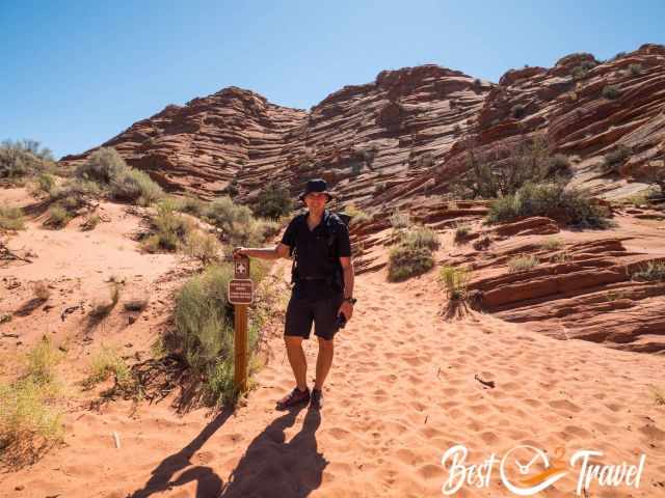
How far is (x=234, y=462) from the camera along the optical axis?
2604 millimetres

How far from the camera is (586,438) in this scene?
2965 millimetres

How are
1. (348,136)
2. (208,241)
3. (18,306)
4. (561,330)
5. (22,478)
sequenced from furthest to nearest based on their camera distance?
(348,136)
(208,241)
(561,330)
(18,306)
(22,478)

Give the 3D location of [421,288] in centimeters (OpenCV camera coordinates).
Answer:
(193, 87, 763)

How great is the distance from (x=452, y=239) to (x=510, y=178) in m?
6.48

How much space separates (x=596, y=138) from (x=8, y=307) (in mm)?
22986

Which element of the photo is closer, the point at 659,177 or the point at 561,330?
the point at 561,330

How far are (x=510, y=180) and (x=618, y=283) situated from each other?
9.04 metres

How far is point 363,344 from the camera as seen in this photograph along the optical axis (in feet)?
16.7

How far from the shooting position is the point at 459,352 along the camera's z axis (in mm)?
4855

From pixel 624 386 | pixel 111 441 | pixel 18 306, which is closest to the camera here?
pixel 111 441

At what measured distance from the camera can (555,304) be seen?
592 centimetres

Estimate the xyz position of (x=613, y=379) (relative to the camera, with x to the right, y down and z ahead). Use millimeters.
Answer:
(3204, 1487, 4008)

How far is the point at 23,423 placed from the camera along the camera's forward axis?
2.69 m

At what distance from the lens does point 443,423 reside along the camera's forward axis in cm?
320

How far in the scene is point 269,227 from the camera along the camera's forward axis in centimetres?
1639

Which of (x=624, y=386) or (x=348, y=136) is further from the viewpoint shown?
(x=348, y=136)

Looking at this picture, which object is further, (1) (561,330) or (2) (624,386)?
(1) (561,330)

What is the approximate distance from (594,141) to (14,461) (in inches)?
909

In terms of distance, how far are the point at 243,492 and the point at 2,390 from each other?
2.30 m

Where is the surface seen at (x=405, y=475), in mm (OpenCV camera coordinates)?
(526, 1630, 2523)

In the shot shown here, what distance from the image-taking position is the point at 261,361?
4.20 m

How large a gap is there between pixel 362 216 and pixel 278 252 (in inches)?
499
